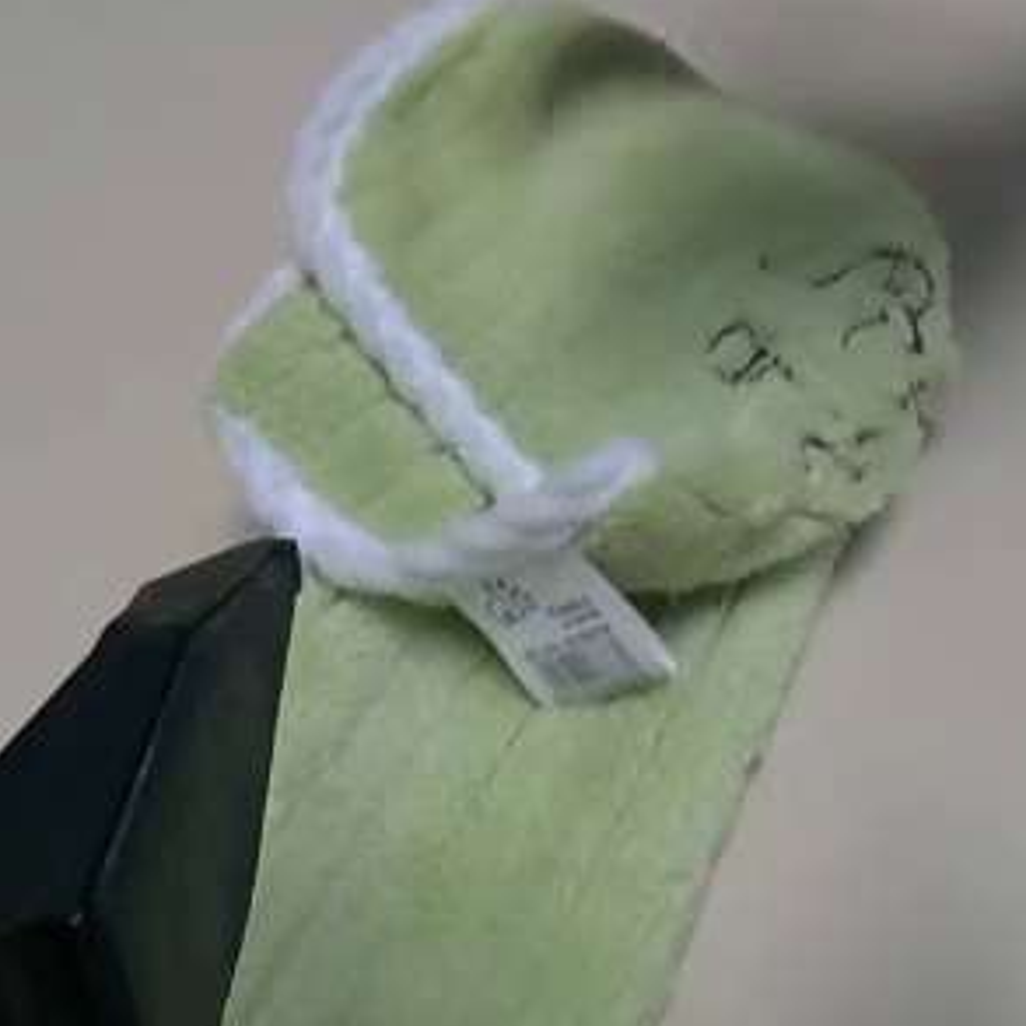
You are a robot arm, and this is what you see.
Q1. Does the small white label at pixel x=558, y=621 have a width larger than 0.06 metres?
A1. No

Q2. Picture-wise, does getting the small white label at pixel x=558, y=621 to the green towel at pixel x=681, y=306 require moving it down or up?
A2. up

